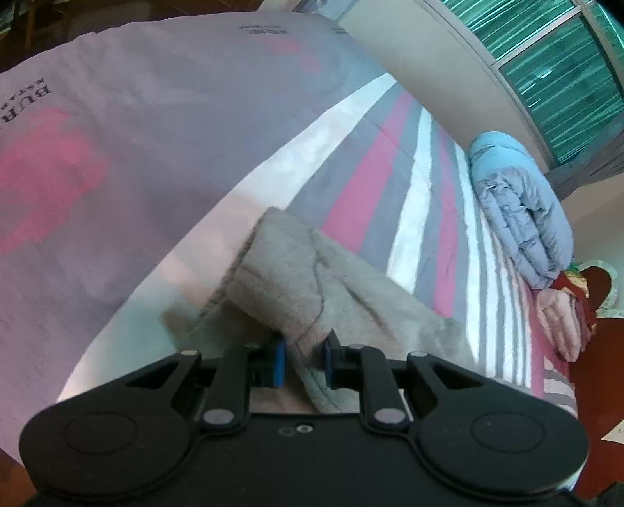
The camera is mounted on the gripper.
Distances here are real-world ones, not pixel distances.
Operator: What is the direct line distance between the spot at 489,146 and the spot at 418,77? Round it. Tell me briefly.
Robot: Just about 65 cm.
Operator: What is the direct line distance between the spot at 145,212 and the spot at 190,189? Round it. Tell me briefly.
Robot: Just about 5 cm.
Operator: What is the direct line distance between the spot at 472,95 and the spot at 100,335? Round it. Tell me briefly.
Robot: Just about 183 cm.
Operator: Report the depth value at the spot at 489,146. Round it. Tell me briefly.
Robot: Maybe 93 cm.
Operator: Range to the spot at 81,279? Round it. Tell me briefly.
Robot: Depth: 16 cm.
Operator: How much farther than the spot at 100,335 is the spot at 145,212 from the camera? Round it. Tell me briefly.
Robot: I'd say 5 cm.
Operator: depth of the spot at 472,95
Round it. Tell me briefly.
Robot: Roughly 122 cm from the viewpoint.
